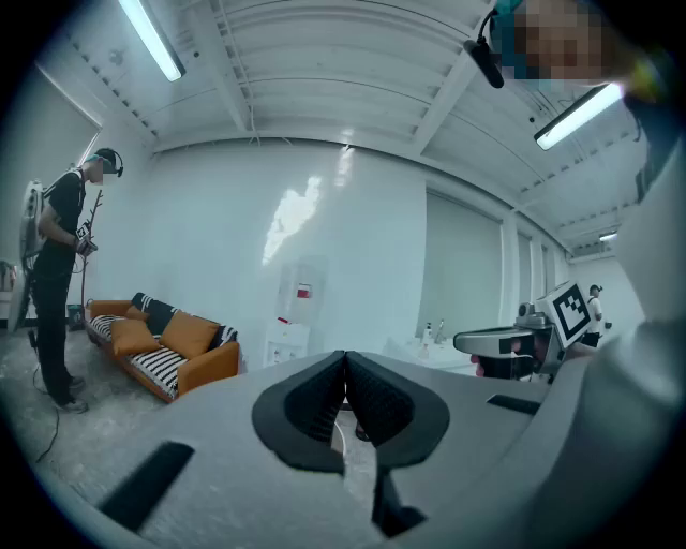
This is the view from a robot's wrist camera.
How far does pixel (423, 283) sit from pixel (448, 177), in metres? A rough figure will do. Looks like 1.38 metres.
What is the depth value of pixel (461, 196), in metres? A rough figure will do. About 1.71 metres from the camera.
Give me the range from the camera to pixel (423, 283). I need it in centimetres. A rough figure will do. Around 156 centimetres.
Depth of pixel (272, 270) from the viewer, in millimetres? The camera is 1375 millimetres from pixel (272, 270).
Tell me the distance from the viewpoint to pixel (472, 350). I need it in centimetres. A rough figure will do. Around 16 centimetres.
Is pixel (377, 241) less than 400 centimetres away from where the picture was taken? Yes.
